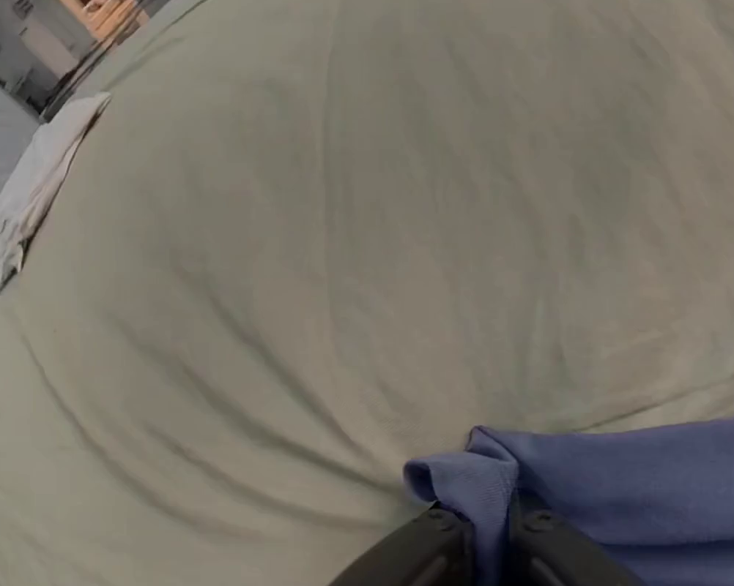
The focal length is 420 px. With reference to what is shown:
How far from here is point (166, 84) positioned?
30.5cm

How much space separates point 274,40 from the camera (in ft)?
0.768

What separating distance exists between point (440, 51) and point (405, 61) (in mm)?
15

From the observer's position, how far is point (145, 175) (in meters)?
0.234

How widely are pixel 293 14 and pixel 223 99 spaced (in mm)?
82

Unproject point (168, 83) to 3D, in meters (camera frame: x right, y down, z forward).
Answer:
(-0.175, -0.168, 0.302)

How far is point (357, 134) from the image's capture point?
15.6 centimetres

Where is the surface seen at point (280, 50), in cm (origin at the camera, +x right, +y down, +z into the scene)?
(-6.0, -14.1, 22.2)

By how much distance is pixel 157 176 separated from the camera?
0.223 meters

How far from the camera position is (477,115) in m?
0.136

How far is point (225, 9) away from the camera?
34.2 cm

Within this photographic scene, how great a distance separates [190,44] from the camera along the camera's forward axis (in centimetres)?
33.6

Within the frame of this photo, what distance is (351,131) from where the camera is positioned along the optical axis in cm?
15.8

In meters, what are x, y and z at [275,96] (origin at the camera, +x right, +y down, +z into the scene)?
(-0.050, -0.096, 0.194)
